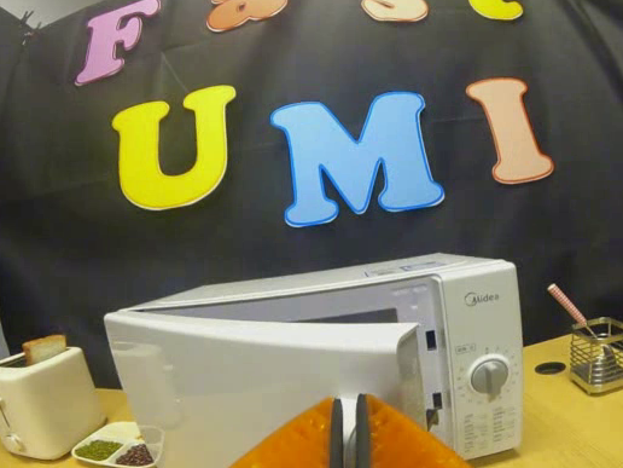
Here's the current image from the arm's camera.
Operator: what depth is the surface at (426,276) at
I need it in centimetres. Number only.
Robot: 35.7
Operator: What depth does the camera see the surface at (488,380) at? I need it in centimetres. Number only.
Robot: 31.9
Operator: What distance is there between the surface at (525,131) and the surface at (591,212)? I need it in centimetres. Number only.
Robot: 26.0
Operator: How much distance separates the camera from the surface at (44,229)? I need it in centimetres. Number only.
Robot: 88.7
Operator: What distance is the surface at (525,131) from the camera at? I need it in centimetres. Number only.
Robot: 78.2
Operator: depth of the surface at (540,34)
I need it in centimetres. Number only.
Robot: 78.6
